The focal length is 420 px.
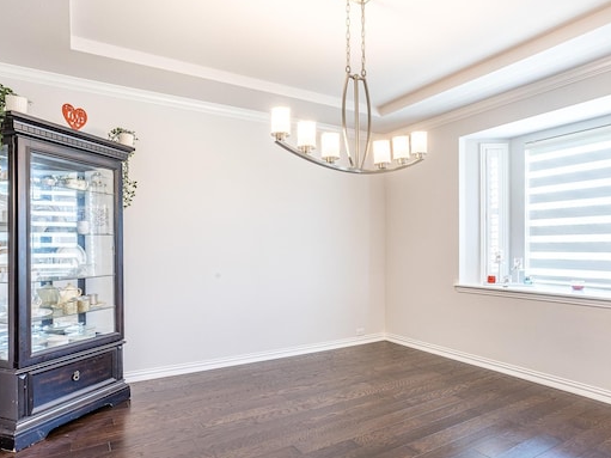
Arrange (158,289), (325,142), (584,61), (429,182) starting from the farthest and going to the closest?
(429,182)
(158,289)
(584,61)
(325,142)

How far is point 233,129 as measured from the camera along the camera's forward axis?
4.40 m

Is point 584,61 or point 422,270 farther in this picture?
point 422,270

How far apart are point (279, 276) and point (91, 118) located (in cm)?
239

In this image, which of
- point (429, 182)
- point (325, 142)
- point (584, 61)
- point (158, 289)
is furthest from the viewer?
point (429, 182)

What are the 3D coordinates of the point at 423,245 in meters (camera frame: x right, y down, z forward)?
(1.39, 0.19, 4.93)

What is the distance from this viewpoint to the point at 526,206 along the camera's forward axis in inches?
174

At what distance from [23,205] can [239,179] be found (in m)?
2.08

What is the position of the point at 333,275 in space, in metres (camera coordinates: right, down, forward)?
(0.33, 0.56, 5.05)

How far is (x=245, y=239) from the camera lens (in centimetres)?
445

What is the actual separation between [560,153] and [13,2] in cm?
459

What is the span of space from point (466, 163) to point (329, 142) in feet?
8.16

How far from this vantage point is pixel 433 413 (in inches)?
123

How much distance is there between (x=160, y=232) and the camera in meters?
3.97

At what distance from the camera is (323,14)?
285cm

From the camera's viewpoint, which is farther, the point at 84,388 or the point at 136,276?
the point at 136,276

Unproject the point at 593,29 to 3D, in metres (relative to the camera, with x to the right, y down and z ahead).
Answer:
(1.94, -1.35, 2.81)

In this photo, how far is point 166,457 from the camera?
2.51 meters

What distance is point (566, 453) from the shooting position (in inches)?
99.7

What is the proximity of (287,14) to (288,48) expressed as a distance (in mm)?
470

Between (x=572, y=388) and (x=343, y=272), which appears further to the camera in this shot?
(x=343, y=272)

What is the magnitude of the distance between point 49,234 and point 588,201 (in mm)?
4552

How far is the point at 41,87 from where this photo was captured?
3.49 meters
